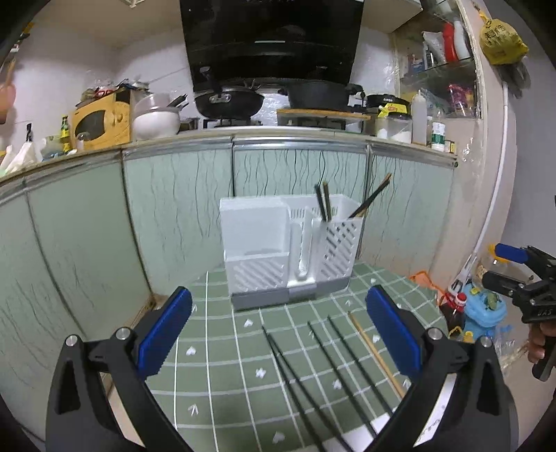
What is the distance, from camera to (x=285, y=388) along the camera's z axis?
0.23 m

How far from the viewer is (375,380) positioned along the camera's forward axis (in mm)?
224

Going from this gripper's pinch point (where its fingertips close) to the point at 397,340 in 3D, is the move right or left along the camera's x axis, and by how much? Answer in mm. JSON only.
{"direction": "right", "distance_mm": 50}

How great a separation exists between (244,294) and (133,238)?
687 mm

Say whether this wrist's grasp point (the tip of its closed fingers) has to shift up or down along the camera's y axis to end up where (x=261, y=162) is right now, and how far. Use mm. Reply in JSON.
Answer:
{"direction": "up", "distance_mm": 250}

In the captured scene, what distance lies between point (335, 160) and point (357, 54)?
37.06 inches

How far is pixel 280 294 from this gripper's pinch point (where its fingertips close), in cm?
25.0

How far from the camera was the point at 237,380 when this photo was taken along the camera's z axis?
0.766 ft

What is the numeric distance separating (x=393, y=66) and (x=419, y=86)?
279mm

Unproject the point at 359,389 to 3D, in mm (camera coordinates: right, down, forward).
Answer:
(110, 216, 215)

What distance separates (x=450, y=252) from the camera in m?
0.70

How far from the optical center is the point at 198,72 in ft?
2.93

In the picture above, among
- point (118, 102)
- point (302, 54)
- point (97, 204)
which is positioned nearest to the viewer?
point (97, 204)

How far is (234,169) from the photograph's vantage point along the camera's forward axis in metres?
0.66

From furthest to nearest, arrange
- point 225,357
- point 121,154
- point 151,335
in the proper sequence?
point 121,154 > point 225,357 > point 151,335

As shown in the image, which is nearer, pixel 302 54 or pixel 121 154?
pixel 121 154

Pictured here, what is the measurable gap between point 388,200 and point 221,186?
585mm

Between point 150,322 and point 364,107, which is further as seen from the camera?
point 364,107

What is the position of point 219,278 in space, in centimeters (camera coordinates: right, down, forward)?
(-12.9, 10.6, 45.1)

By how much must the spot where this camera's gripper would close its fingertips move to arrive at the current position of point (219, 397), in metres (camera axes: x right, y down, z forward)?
(-0.074, 0.181, 0.075)

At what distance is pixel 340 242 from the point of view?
362 mm

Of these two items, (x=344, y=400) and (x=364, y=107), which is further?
(x=364, y=107)

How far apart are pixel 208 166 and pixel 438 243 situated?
1005 millimetres

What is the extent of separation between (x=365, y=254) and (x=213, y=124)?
0.88 meters

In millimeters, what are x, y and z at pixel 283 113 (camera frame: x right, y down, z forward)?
(22, -471, 774)

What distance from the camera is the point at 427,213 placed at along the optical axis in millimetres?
712

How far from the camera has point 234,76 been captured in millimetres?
946
